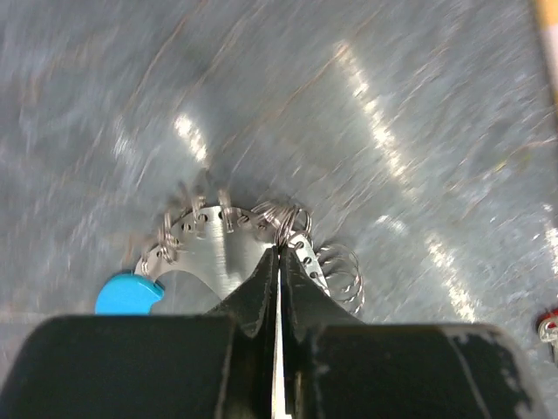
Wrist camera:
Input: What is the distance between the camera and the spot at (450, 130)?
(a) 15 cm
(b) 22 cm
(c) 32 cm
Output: a
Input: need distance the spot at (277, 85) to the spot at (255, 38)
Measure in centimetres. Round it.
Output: 2 cm.
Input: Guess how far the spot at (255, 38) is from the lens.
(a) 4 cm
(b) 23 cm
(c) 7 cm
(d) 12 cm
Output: d
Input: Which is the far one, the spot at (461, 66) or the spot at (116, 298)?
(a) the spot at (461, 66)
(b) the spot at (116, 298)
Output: b
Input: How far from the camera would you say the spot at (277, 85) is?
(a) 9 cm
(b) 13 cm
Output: b
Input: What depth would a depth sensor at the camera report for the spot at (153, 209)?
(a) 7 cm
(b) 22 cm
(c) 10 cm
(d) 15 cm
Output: d
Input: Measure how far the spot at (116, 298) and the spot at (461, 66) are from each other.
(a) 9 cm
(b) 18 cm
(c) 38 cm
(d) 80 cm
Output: b
